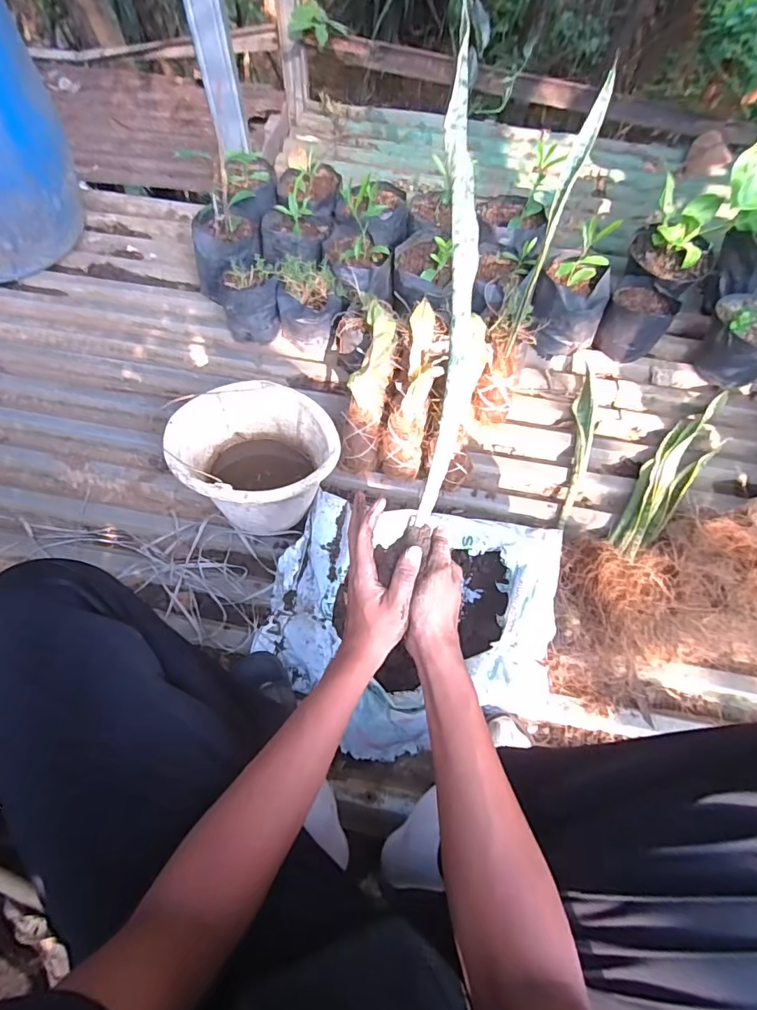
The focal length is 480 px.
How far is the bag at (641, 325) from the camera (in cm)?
102.2
